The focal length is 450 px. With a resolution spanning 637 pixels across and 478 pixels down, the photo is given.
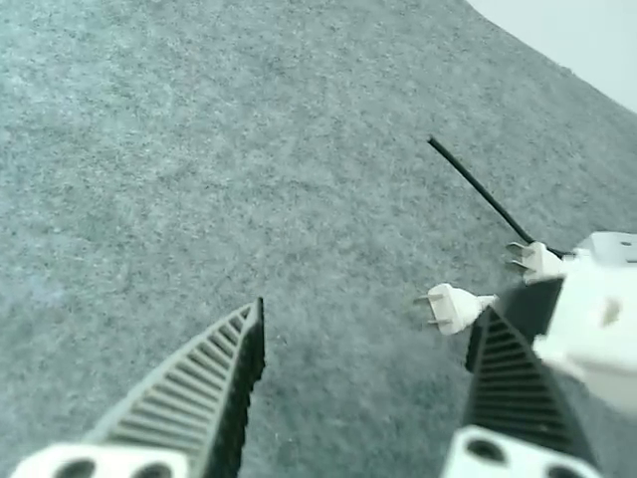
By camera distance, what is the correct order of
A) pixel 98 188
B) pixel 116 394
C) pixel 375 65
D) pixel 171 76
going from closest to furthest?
pixel 116 394, pixel 98 188, pixel 171 76, pixel 375 65

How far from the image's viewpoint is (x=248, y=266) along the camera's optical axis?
0.598ft

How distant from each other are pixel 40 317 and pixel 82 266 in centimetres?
2.1

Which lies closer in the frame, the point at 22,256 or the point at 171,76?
the point at 22,256

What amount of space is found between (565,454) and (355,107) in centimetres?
19.1

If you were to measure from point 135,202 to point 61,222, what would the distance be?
0.089ft

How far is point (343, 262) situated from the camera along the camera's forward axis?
196 millimetres

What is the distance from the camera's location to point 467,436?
0.246 feet

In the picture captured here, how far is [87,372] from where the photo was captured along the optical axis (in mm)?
149

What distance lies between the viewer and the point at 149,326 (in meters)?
0.161

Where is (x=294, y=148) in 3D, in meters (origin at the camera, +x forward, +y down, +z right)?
(0.214, -0.041, -0.007)

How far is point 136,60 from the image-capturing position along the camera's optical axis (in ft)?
0.691

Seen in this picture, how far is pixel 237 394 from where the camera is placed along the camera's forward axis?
0.095 metres

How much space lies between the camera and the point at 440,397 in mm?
184

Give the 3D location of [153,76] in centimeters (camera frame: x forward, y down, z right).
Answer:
(21.0, -7.3, -7.2)

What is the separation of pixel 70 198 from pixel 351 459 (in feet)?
0.469

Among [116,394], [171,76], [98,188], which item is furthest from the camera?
[171,76]

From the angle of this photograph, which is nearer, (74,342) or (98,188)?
(74,342)

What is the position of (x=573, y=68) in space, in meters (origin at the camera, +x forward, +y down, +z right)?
(0.295, -0.108, 0.172)

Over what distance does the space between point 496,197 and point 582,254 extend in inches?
1.88

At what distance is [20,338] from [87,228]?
0.143 ft

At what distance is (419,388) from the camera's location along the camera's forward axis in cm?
18.3

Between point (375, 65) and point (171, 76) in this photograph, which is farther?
point (375, 65)
